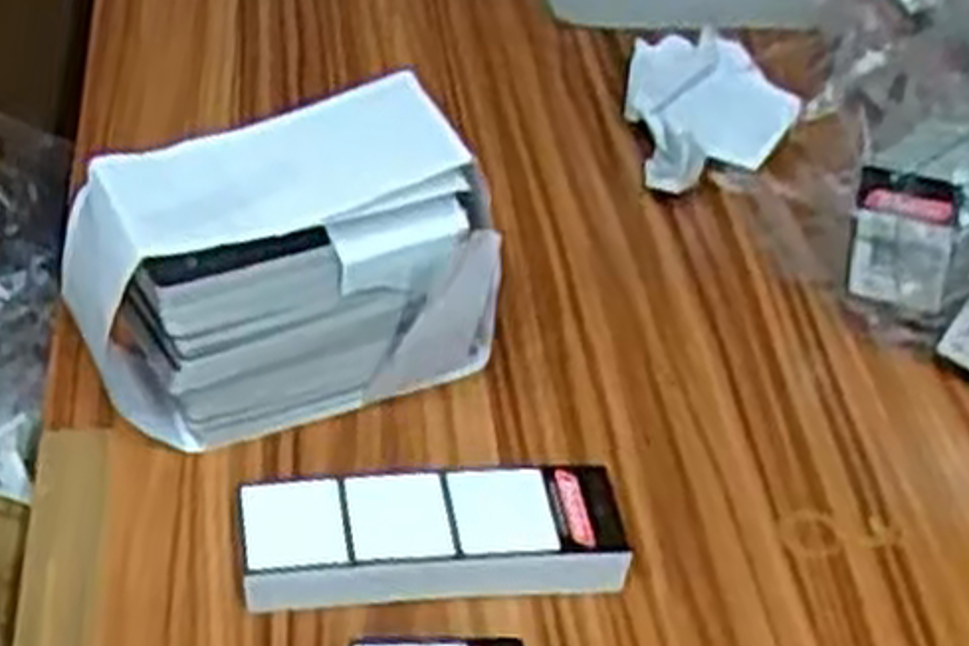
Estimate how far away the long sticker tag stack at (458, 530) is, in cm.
48.7
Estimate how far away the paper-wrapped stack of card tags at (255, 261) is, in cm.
51.5
